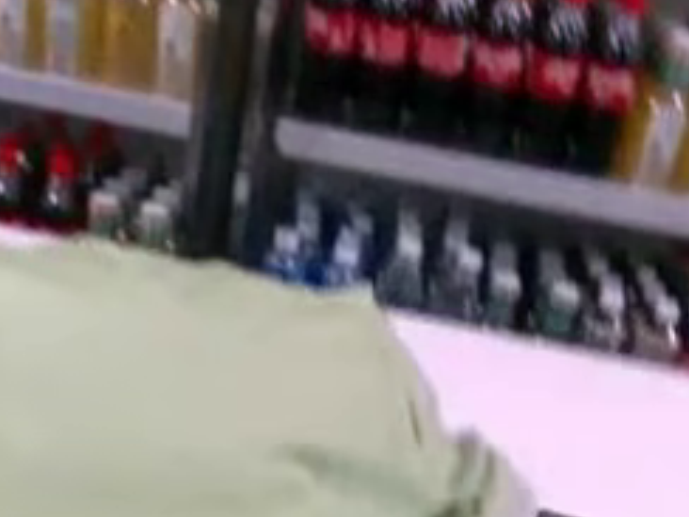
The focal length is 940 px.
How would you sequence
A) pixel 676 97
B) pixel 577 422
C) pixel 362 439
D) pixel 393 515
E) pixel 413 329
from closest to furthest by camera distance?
pixel 393 515 → pixel 362 439 → pixel 577 422 → pixel 413 329 → pixel 676 97

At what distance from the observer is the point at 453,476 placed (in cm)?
36.3

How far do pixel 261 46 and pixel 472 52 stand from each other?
269mm

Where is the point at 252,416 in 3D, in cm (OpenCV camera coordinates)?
(-3.8, 6.6, 38.8)

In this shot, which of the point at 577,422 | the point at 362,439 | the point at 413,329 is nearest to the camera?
the point at 362,439

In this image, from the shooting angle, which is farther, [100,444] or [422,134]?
[422,134]

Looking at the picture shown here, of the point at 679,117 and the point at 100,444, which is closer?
the point at 100,444

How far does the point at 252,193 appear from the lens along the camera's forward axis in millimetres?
1172

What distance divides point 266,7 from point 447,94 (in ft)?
0.850

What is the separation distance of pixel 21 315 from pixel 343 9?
0.834m

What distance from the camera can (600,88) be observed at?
3.871ft

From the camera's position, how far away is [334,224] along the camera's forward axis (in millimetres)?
1374

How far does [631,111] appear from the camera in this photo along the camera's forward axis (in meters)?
1.197

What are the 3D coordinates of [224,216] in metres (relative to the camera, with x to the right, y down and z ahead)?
(-0.147, -0.050, 1.159)

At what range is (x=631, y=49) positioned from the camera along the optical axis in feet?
3.842

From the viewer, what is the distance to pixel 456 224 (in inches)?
53.69

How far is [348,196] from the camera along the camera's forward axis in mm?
1444

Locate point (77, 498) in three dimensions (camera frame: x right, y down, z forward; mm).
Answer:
(-92, 83, 316)

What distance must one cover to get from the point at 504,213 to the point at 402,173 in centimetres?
29.9

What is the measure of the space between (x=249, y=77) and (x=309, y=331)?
0.689 m

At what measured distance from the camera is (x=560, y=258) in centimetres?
136.6

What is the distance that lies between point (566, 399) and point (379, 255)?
0.848m

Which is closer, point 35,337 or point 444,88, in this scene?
point 35,337
